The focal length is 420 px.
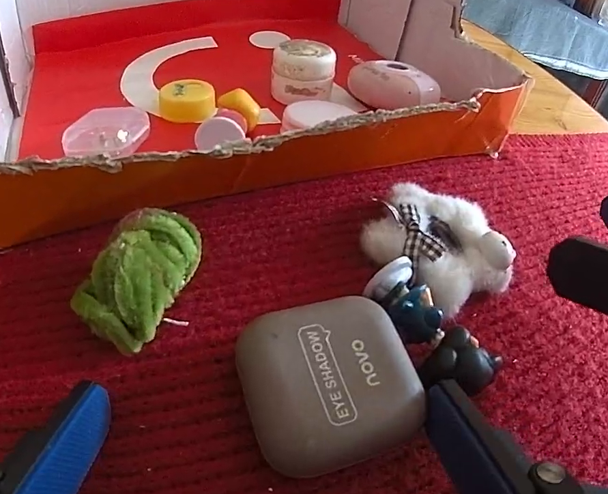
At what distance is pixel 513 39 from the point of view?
861mm

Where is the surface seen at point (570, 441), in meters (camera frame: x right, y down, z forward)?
(0.099, 0.068, 0.118)

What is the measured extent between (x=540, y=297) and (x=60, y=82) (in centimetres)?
29.5

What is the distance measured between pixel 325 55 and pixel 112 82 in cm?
13.0

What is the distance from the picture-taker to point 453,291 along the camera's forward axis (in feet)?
0.464

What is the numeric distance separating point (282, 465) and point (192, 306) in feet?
0.203

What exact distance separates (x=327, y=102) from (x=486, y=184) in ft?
0.313

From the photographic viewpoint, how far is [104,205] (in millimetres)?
138

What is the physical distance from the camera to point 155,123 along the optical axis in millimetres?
196

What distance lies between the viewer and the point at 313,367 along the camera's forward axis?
0.107 meters

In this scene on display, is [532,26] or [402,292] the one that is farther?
[532,26]

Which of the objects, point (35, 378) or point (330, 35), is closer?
point (35, 378)

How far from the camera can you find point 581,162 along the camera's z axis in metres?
0.261

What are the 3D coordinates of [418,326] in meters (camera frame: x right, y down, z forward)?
(0.037, 0.025, 0.129)

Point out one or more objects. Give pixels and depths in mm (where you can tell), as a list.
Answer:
- cream jar (303, 68): 208 mm
- pink rounded case (394, 83): 207 mm
- yellow jar (187, 99): 192 mm
- clear case (104, 131)

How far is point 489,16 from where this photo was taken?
0.786 meters

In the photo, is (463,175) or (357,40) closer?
(463,175)

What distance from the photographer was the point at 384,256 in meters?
0.153
